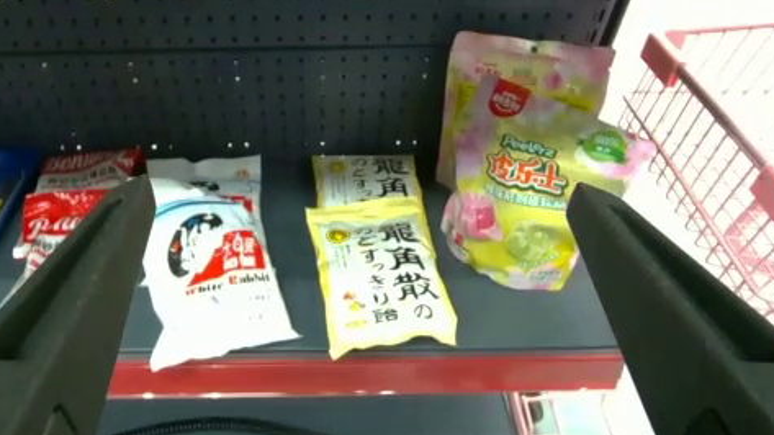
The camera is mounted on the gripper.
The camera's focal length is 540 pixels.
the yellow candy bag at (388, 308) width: 11.6cm
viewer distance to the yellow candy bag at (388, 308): 50.0cm
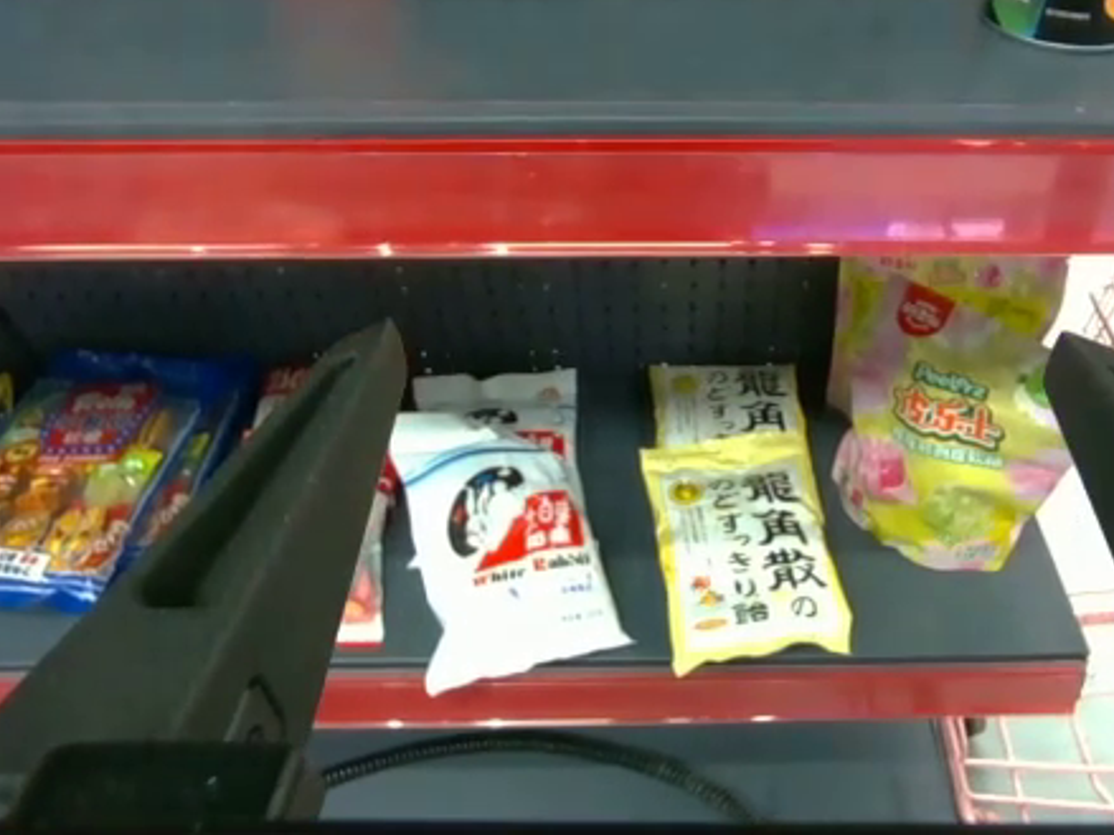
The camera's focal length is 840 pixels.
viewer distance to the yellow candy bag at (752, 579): 56.8cm
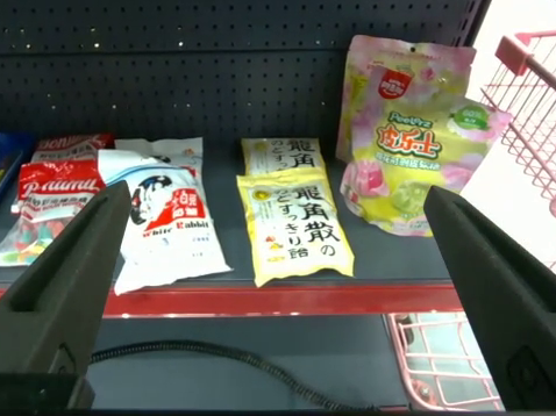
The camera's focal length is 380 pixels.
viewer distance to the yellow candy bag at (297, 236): 47.1cm
